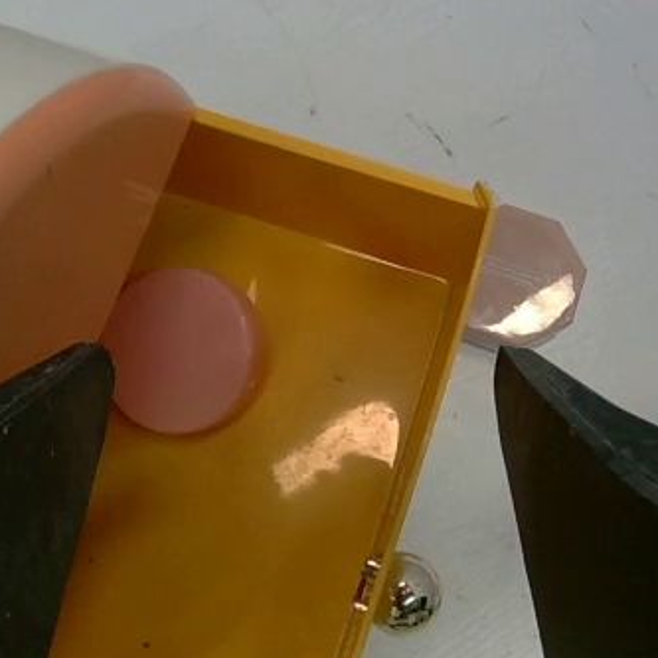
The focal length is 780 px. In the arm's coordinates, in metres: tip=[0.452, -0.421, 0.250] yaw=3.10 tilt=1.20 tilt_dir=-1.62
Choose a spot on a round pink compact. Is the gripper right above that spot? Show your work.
Round pink compact: pixel (186, 354)
Spot straight below the gripper: (311, 434)
Offset right in the picture ≈ -0.041 m
Offset up in the picture ≈ 0.024 m
Picture right, in the arm's axes = (cos(yaw), sin(yaw)) = (cos(3.10), sin(3.10)) = (-0.999, 0.042)
Picture up, in the arm's axes = (-sin(yaw), cos(yaw)) = (-0.042, -0.999)
Move = offset right · picture right + offset up · picture up = -0.041 · (-0.999, 0.042) + 0.024 · (-0.042, -0.999) = (0.040, -0.026) m
New position = tip + move = (0.452, -0.421) + (0.040, -0.026) = (0.492, -0.447) m
Distance to move = √(0.040² + (-0.026)²) = 0.048 m
Lined up (within 0.02 m)? 0.048 ≥ 0.02, so no
